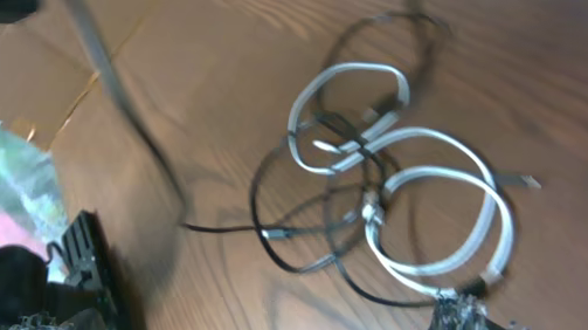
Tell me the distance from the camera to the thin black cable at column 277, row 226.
14.4 inches
